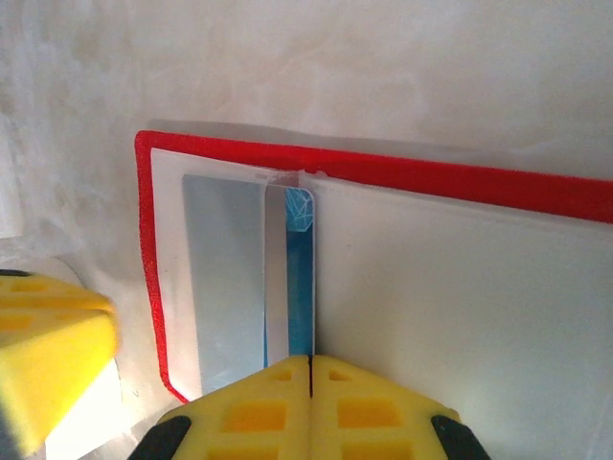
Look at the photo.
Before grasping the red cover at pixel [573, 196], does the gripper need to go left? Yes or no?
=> no
